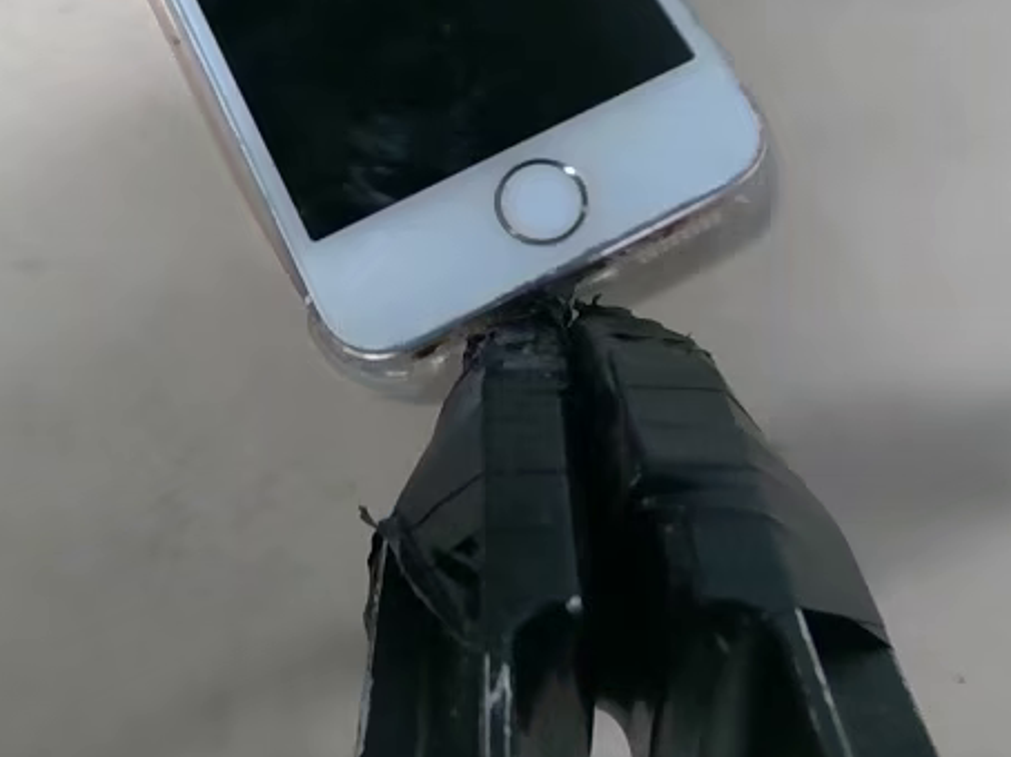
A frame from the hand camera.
With a gradient filter shading the upper part of the frame, which of the white smartphone near (x=457, y=83) or the home button near (x=542, y=197) receives heavier shading?
Answer:
the white smartphone
Reading the image from its top edge downward, does the home button near (x=542, y=197) come before the white smartphone near (x=457, y=83)?
Answer:
no
